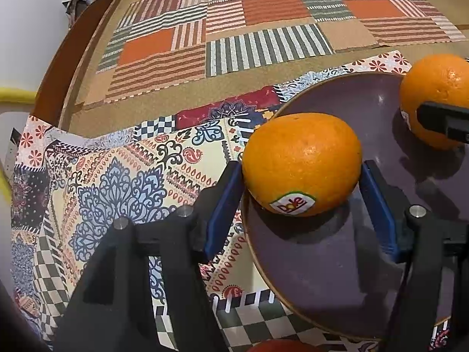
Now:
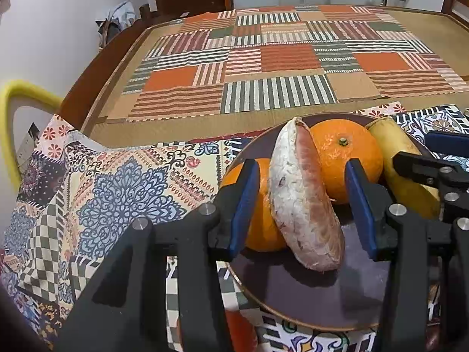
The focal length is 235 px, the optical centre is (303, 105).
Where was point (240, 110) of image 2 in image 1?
[228, 71]
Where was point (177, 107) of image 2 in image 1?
[157, 77]
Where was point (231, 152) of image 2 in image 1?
[240, 134]
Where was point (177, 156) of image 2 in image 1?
[171, 149]
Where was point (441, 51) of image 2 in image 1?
out of view
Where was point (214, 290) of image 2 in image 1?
on the gripper
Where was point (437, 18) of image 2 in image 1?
out of view
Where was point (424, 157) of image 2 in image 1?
moved
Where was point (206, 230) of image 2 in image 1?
on the gripper
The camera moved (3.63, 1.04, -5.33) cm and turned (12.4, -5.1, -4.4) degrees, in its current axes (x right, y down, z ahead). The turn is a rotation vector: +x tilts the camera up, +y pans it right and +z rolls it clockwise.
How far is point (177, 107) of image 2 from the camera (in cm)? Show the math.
In image 1: (157, 77)
Lens distortion: too large to triangulate
Depth ≈ 54.6 cm
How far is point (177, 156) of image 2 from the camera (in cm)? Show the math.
In image 1: (171, 149)
Lens distortion: too large to triangulate
Depth ≈ 21.8 cm
